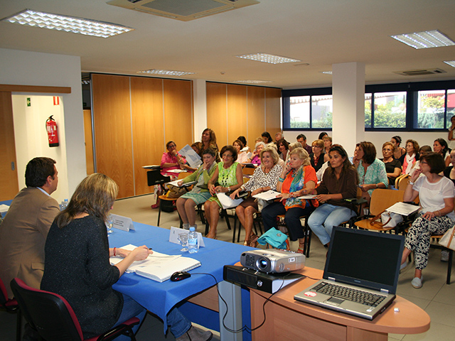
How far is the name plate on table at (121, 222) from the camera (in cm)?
347.6
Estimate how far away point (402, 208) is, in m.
4.14
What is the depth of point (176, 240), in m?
3.00
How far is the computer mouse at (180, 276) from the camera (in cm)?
227.3
